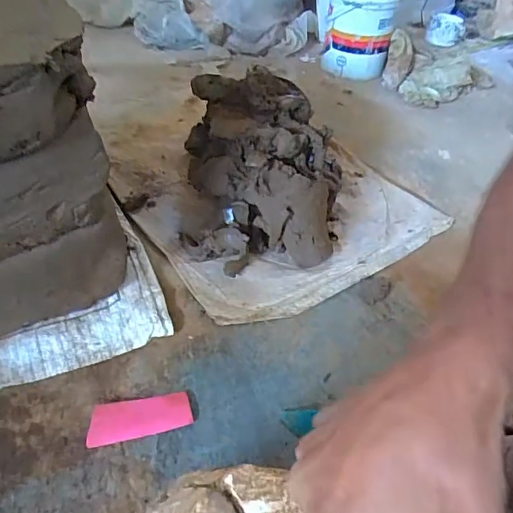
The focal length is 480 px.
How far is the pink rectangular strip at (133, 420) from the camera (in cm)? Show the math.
Edges: (88, 430), (192, 409)
Physical size ≈ 11.8 cm
Apparent size = √((192 - 88)² + (430 - 409)²) = 106 px
Distance from the camera = focal length · physical size / apparent size = 480 · 11.8 / 106 = 53.4 cm
